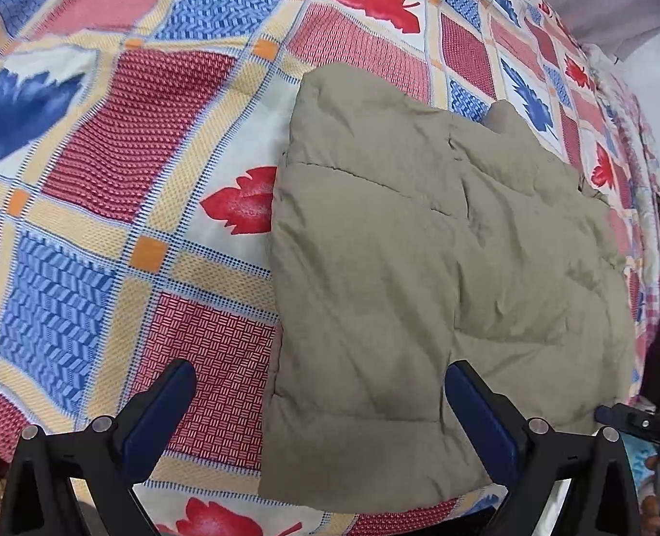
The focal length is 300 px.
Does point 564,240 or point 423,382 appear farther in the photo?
point 564,240

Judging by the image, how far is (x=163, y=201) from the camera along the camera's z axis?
152mm

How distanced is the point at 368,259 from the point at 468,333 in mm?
82

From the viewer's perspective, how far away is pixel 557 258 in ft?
0.582

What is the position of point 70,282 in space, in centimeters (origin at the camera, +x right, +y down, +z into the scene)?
(-15.5, 0.7, 12.8)

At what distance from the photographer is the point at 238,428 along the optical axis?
15.1cm

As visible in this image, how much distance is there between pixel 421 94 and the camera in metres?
0.244

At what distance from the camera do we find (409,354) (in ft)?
0.467

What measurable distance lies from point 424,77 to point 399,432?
31.3cm

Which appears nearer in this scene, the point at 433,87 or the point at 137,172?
the point at 137,172

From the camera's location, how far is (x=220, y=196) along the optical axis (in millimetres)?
166

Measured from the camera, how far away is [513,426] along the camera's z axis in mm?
62

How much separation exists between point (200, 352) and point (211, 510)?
0.107 meters

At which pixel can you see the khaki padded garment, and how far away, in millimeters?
(437, 283), 149 millimeters

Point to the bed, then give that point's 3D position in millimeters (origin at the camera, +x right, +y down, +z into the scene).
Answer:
[73,178], at (-164, -60, 132)

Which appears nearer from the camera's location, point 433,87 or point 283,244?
point 283,244

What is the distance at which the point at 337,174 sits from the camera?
0.462ft

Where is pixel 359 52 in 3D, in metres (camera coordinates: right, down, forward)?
(0.029, -0.198, 0.222)

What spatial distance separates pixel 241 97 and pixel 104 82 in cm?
11.5
